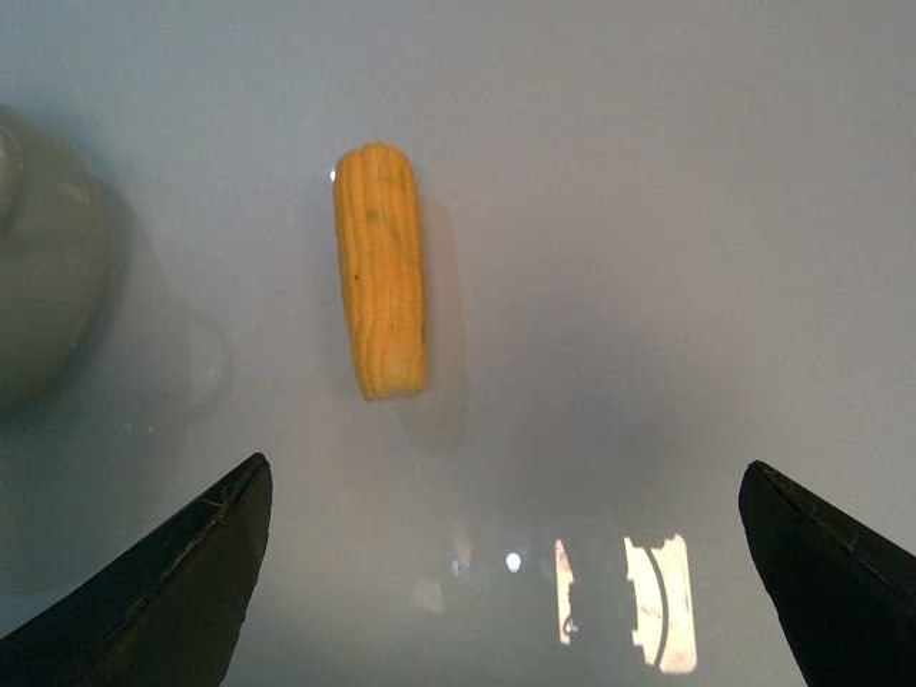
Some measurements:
Would lining up on the corn mean heading right? (yes/no)
No.
From the tips of the fingers, how far forward along the approach axis is the corn in m?
About 0.216 meters.
